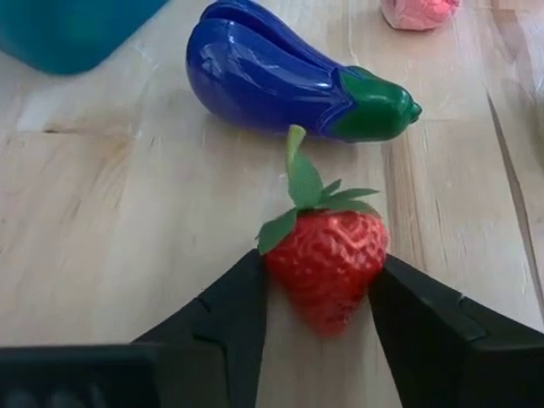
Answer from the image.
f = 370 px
**Euclidean distance, fingertips → the strawberry near (326, 260)?**
20 millimetres.

**Euclidean distance, fingertips → the eggplant near (292, 87)?
A) 95 millimetres
B) 53 millimetres**
B

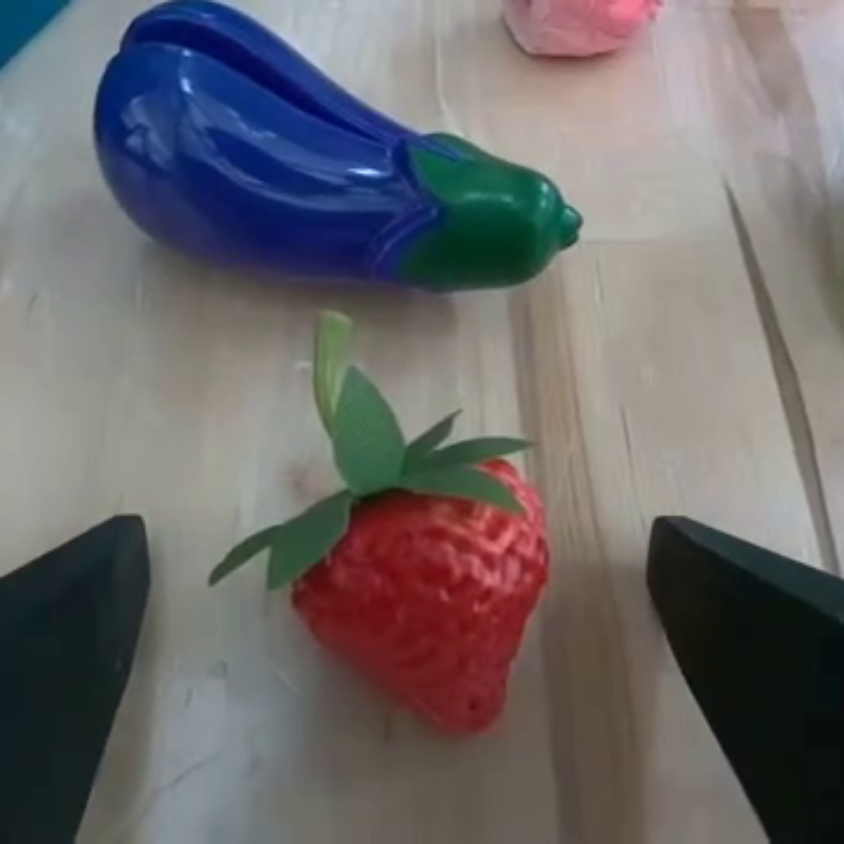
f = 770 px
**Euclidean distance, fingertips → the red toy strawberry near (423, 575)?
A) 35 millimetres
B) 25 millimetres**
B

**Euclidean distance, fingertips → the purple eggplant near (305, 177)?
A) 33 millimetres
B) 56 millimetres**
B

